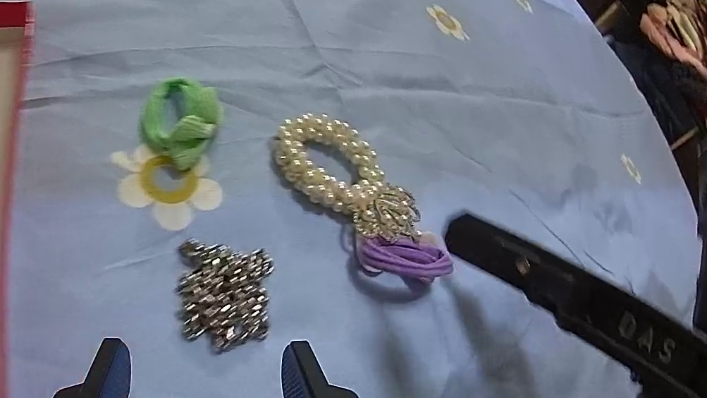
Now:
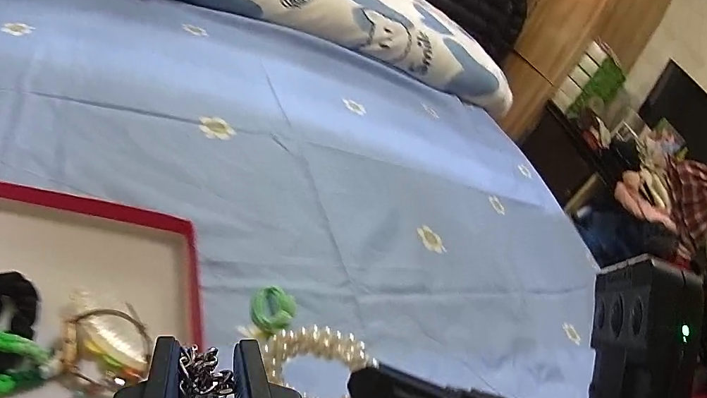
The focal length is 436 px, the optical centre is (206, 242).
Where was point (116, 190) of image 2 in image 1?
out of view
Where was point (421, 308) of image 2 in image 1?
[446, 111]
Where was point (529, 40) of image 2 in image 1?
out of view
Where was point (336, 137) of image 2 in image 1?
out of view
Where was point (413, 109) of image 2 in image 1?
out of view
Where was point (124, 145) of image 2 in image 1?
out of view
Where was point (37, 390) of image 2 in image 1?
out of view
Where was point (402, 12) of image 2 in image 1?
out of view
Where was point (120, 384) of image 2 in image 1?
out of view
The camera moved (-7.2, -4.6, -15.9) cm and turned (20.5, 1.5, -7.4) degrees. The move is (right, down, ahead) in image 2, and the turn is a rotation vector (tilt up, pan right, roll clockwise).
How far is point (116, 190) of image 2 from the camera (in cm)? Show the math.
In image 1: out of view, so can't triangulate
Estimated depth ~ 41.4 cm
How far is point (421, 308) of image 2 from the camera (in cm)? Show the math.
In image 1: (446, 111)
Lens distortion: too large to triangulate
Estimated depth ~ 44.3 cm
